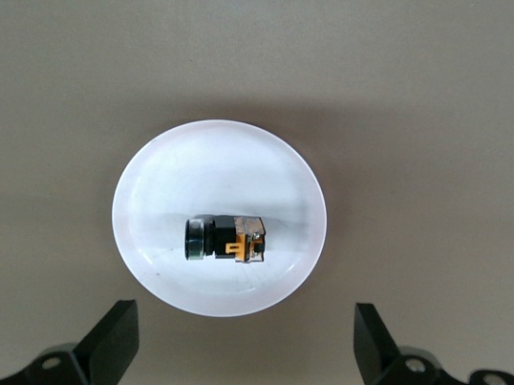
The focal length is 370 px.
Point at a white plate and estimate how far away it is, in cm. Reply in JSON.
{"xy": [208, 166], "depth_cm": 32.5}
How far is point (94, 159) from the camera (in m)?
0.323
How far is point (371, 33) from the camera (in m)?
0.299
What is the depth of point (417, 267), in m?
0.361
